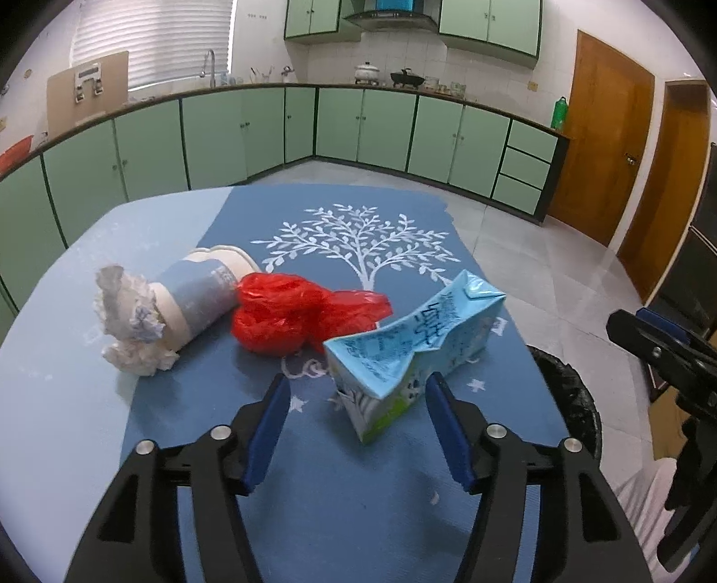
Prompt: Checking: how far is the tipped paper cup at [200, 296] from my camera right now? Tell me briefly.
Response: Roughly 151 mm.

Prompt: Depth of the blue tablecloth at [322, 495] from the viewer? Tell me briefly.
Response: Somewhere near 105 mm.

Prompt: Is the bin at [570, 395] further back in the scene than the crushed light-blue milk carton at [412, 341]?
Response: yes

